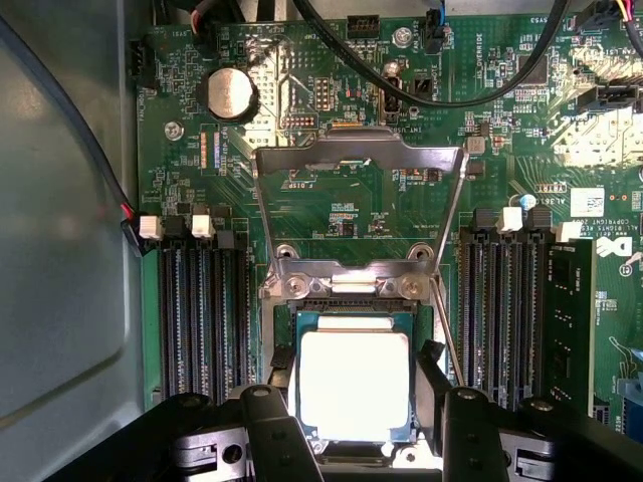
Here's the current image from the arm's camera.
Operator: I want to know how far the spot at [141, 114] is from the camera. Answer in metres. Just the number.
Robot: 0.165
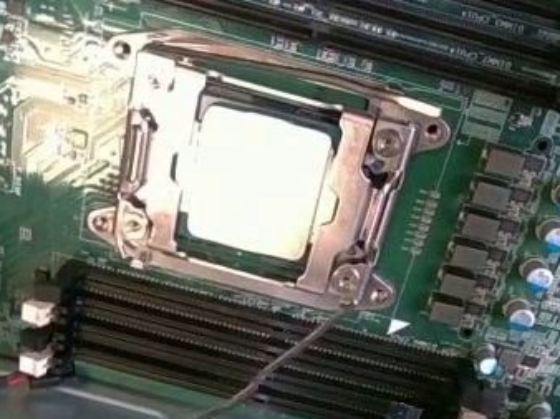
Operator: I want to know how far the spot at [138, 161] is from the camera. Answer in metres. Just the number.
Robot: 0.201
